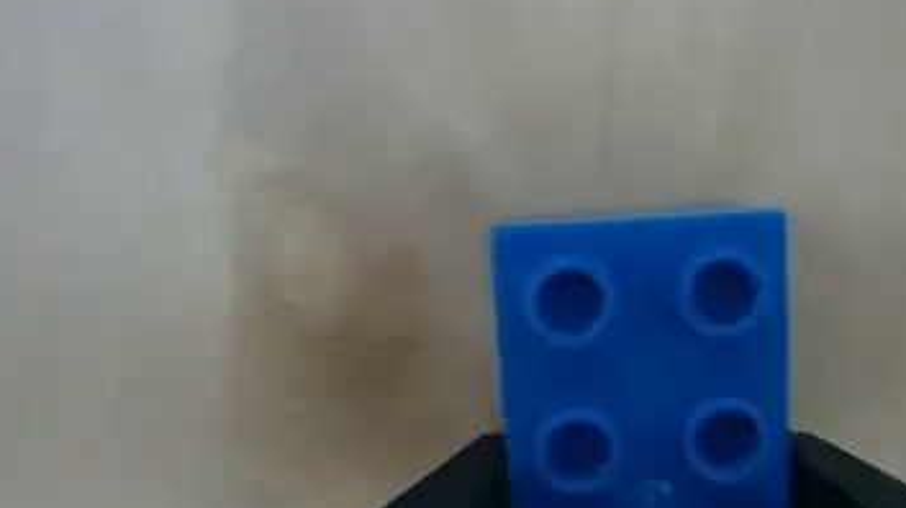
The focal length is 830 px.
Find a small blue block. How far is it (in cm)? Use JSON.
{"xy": [640, 298], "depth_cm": 9.0}
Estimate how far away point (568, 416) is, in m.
0.090
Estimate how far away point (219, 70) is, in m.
0.105
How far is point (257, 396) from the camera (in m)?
0.113
